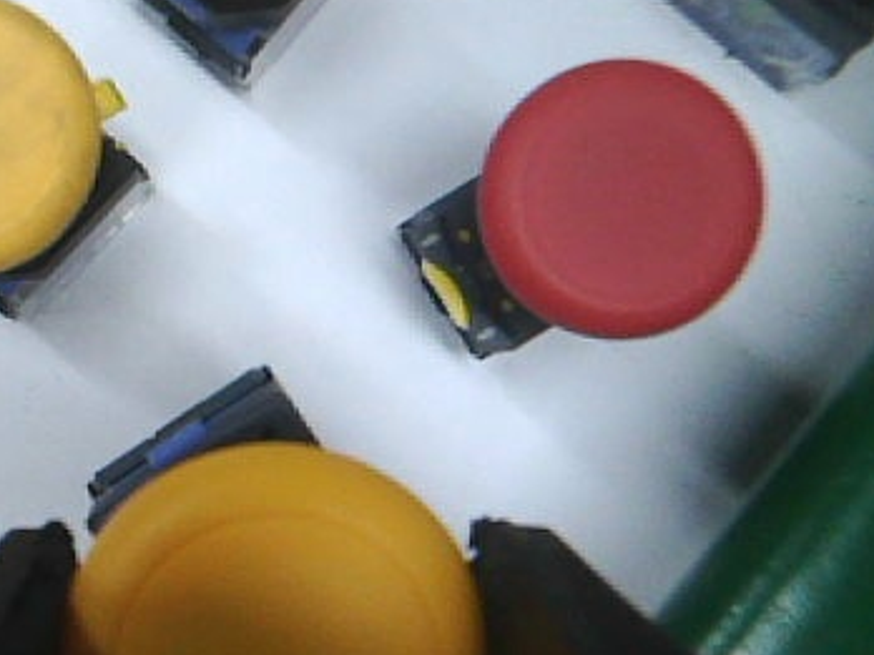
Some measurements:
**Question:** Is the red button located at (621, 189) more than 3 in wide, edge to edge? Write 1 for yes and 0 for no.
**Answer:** 0

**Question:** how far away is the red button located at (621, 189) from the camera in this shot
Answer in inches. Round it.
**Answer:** 7 in

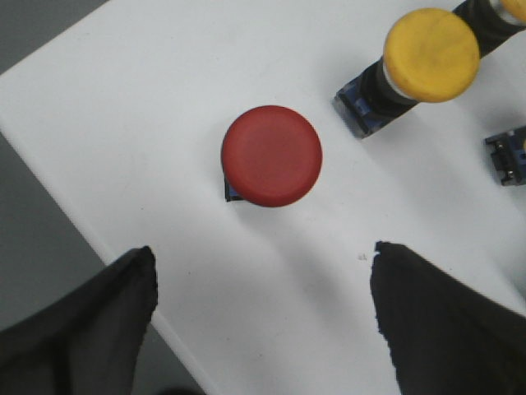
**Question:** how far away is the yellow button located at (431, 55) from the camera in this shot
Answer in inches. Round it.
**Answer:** 6 in

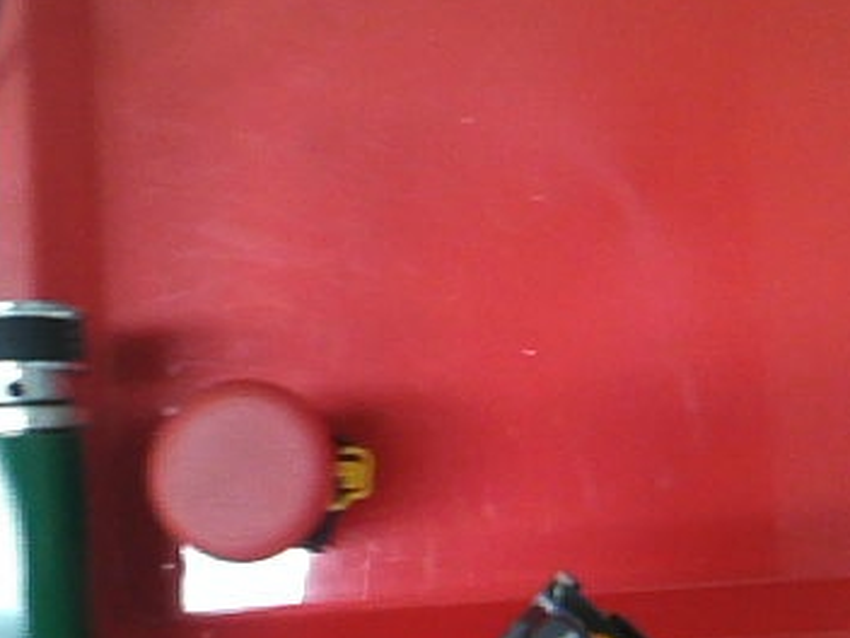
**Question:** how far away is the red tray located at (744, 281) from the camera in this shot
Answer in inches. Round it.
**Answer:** 13 in

